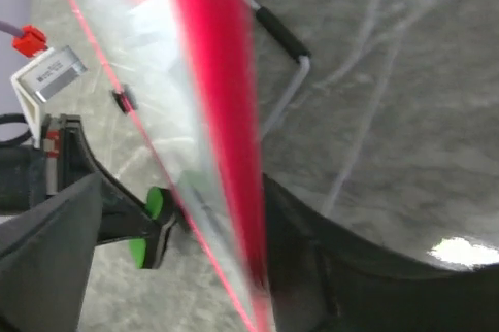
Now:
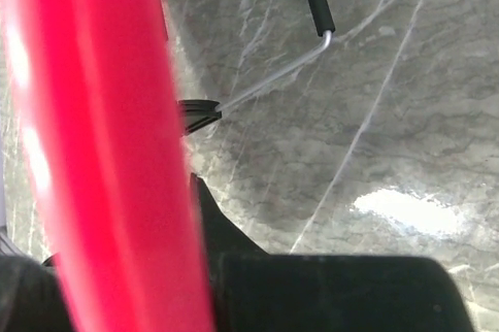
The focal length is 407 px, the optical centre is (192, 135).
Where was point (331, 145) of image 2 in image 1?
[315, 192]
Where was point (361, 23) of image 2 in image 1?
[340, 69]
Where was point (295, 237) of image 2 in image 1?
hidden
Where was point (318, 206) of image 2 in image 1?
hidden
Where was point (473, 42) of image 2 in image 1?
[446, 93]
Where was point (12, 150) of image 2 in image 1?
hidden
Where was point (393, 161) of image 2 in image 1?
[373, 212]
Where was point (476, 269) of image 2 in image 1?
out of view
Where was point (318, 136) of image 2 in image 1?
[302, 182]
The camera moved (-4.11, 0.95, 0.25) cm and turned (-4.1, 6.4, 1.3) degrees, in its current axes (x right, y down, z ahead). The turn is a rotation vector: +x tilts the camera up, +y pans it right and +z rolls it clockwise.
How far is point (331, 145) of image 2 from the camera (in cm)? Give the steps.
Match in image 1: (315, 192)
Lens distortion: small
With the camera's turn undone = (315, 192) rotated by (4.1, -6.4, -1.3) degrees = (267, 159)
Disparity in x = 267 - 331 = -64 px
Pixels from centre = 267 - 192 = 75 px
Depth = (focal length × move right - pixels from centre × move ahead) / disparity = (407 × (-4.11) - 75 × 0.25) / (-64) = (-1672.77 - 18.75) / (-64) = -1691.52 / (-64) = 26.4 cm
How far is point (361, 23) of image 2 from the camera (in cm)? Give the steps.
Match in image 1: (340, 69)
Lens distortion: small
With the camera's turn undone = (340, 69) rotated by (4.1, -6.4, -1.3) degrees = (290, 39)
Disparity in x = 290 - 361 = -71 px
Pixels from centre = 290 - 192 = 98 px
Depth = (focal length × move right - pixels from centre × move ahead) / disparity = (407 × (-4.11) - 98 × 0.25) / (-71) = (-1672.77 - 24.5) / (-71) = -1697.27 / (-71) = 23.9 cm
